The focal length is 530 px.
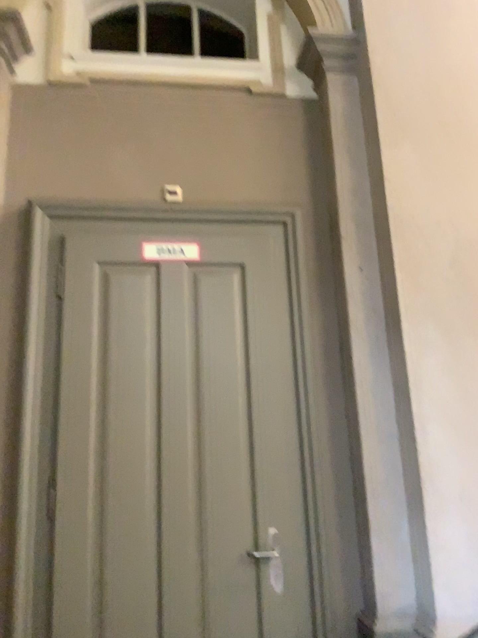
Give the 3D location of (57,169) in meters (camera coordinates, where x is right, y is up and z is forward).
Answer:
(-0.97, 0.78, 2.82)

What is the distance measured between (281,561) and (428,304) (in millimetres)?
1354

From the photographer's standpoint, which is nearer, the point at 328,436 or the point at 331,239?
the point at 328,436

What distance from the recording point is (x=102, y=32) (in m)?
3.36

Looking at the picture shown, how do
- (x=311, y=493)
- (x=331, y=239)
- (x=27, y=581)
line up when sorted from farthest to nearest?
(x=331, y=239)
(x=311, y=493)
(x=27, y=581)

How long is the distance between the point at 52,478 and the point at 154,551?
0.55 metres

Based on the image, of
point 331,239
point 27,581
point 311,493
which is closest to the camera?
point 27,581

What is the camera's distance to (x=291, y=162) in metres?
3.04

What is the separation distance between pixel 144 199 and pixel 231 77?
929 mm

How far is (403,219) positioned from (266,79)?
1.21 m

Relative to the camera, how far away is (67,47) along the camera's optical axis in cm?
300

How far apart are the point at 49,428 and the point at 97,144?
1.52m

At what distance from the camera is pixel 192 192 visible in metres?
2.88

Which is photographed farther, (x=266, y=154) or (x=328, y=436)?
(x=266, y=154)

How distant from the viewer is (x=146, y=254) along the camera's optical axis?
2652mm

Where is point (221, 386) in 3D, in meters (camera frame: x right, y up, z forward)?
(-0.09, -0.33, 2.55)

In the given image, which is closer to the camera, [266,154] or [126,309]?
[126,309]

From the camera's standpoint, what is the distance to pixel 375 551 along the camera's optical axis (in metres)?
2.48

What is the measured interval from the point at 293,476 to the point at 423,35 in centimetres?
245

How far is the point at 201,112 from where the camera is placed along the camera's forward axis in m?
3.03

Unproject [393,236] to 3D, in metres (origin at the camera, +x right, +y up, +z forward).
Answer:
(0.75, 0.39, 2.61)

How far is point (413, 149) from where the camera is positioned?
274cm

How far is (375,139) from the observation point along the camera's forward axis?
278cm
